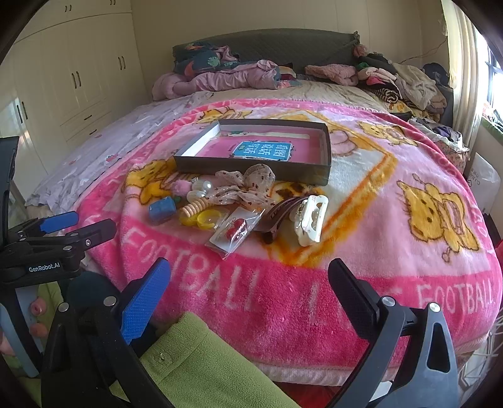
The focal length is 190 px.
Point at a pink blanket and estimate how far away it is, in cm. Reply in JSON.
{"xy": [404, 221], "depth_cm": 23.1}
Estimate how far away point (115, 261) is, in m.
0.241
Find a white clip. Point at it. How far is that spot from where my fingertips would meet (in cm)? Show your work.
Where the fingertips would meet: at (251, 259), depth ≈ 12.9 cm
White clip: at (308, 217), depth ≈ 23.2 cm
Ahead = object depth - fingertip depth = 23.2 - 12.9 = 10.3 cm
Right of the fingertips ≈ 7.2 cm
Down from the fingertips ≈ -2.3 cm
Total distance = sqrt(ahead^2 + right^2 + down^2) = sqrt(10.3^2 + 7.2^2 + (-2.3)^2) = 12.8 cm
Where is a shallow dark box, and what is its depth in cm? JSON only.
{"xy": [308, 173], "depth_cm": 30.4}
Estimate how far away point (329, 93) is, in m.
0.996
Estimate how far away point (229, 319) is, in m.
0.187
